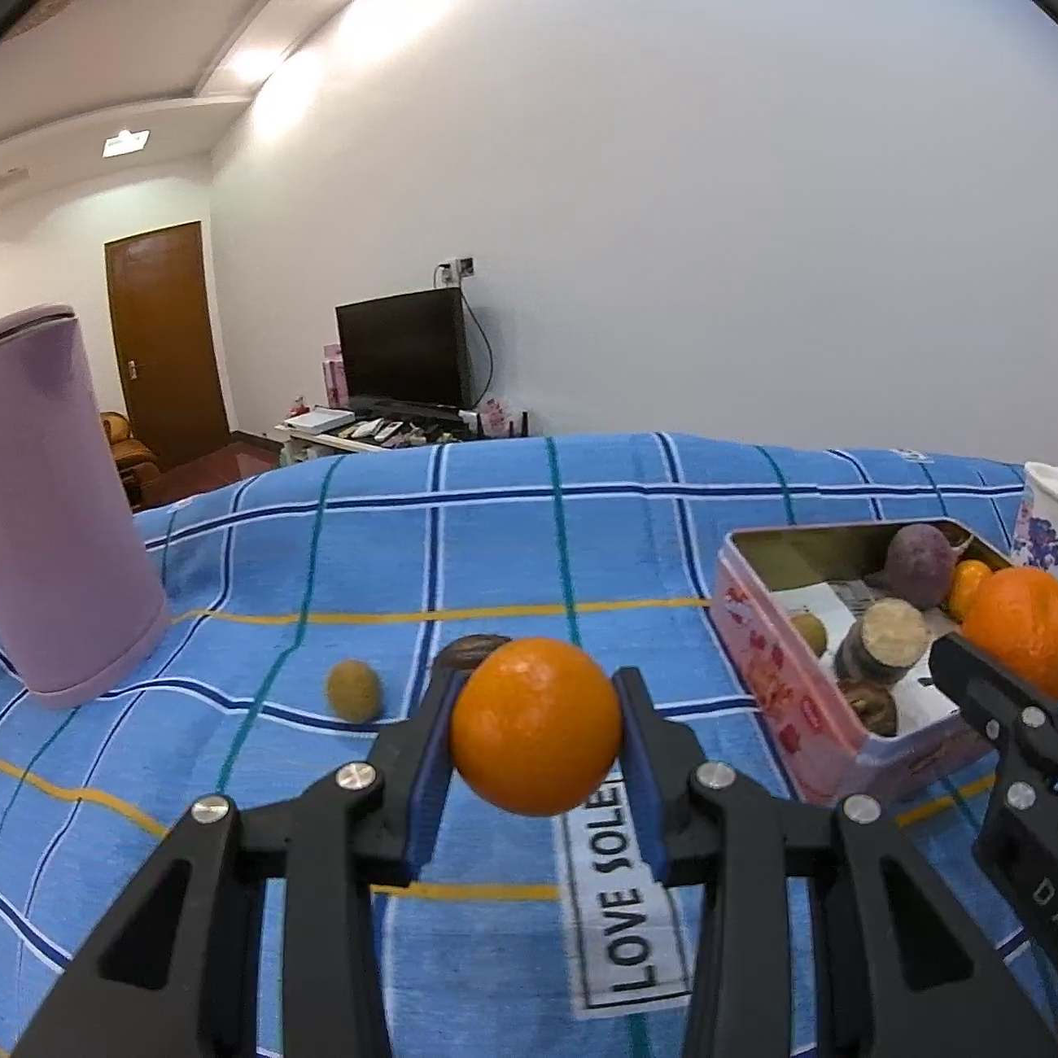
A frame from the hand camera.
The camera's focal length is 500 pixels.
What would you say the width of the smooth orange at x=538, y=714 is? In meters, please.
0.034 meters
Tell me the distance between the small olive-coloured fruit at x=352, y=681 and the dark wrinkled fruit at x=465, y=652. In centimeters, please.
5.2 centimeters
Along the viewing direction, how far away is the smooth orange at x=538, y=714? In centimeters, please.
9.1 centimeters
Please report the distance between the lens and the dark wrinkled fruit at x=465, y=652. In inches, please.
8.2 inches
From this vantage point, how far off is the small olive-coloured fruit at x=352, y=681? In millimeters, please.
202 millimeters
